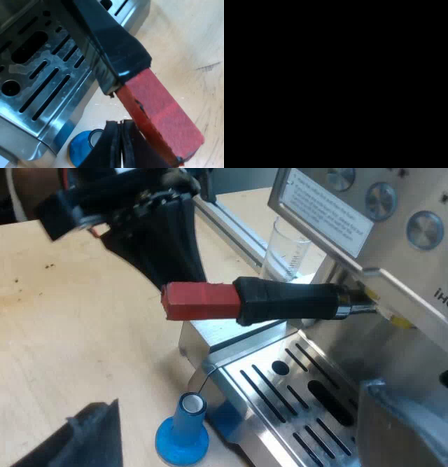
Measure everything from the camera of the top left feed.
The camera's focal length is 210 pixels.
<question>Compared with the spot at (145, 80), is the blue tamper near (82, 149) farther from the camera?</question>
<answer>yes</answer>
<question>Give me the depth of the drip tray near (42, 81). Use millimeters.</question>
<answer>roughly 239 mm</answer>
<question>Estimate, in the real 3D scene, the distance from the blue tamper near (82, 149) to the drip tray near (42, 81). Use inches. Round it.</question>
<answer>roughly 4 in</answer>
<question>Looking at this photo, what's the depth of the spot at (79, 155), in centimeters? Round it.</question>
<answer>roughly 25 cm</answer>
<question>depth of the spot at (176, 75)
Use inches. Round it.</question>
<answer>roughly 15 in</answer>
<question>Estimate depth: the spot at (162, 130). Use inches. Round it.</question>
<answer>roughly 4 in</answer>
